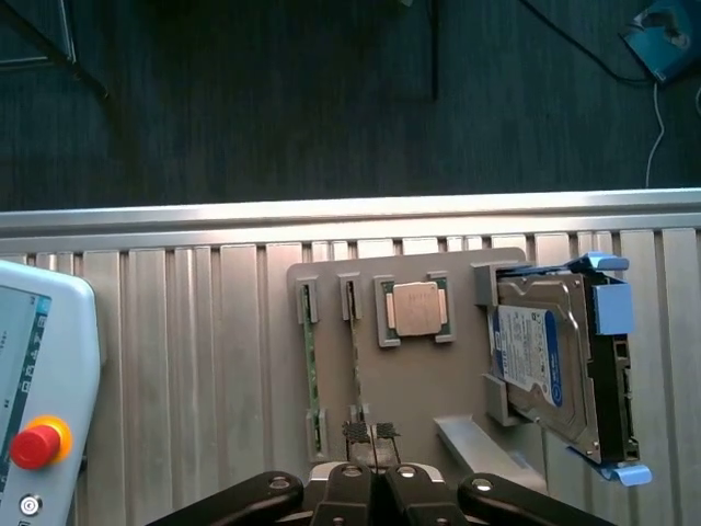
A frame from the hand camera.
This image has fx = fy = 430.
Who's closer to the camera, the ram located at (357, 362) or the hard drive located at (541, 368)? Answer in a sentence.
Of the ram located at (357, 362) and the hard drive located at (541, 368), the one in front from the camera's view is the hard drive.

Can you tell how far the processor chip located at (416, 309) is from the camera? No need to be exact. Answer in a sentence.
Along the camera's viewing axis, the processor chip located at (416, 309) is 36 centimetres out.

Estimate the depth separation of the surface at (433, 185) relative to the surface at (110, 265). No need to be exact. Answer in a sentence.
From the viewpoint, the surface at (433, 185) is farther than the surface at (110, 265) by approximately 89 centimetres.

Can you estimate how far the grey tray located at (434, 384) is from the processor chip located at (416, 309)? No need to be exact. Answer in a sentence.
The 3D distance between the processor chip located at (416, 309) and the grey tray located at (434, 384) comes to 7 centimetres.

Which is farther away in this picture, the surface at (429, 77) or the grey tray located at (434, 384)? Answer in a sentence.
Comparing how far the surface at (429, 77) and the grey tray located at (434, 384) are from the camera, the farther is the surface at (429, 77).

Is it more than 10 centimetres from the camera to the surface at (154, 484)?
Yes.

